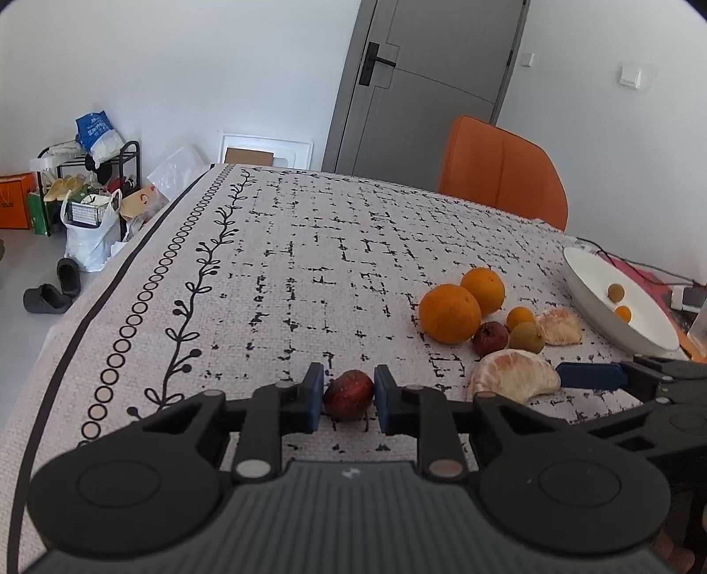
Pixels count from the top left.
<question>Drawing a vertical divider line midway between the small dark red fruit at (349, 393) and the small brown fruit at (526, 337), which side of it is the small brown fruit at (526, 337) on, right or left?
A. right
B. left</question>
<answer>A</answer>
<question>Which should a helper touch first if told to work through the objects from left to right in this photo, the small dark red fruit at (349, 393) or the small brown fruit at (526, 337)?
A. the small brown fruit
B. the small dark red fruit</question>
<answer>B</answer>
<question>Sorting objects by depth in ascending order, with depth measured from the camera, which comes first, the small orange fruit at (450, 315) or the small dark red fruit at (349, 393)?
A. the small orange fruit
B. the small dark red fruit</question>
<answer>B</answer>
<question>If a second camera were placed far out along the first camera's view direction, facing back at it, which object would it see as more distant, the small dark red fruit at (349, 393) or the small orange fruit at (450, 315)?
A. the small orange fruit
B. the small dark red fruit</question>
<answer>B</answer>
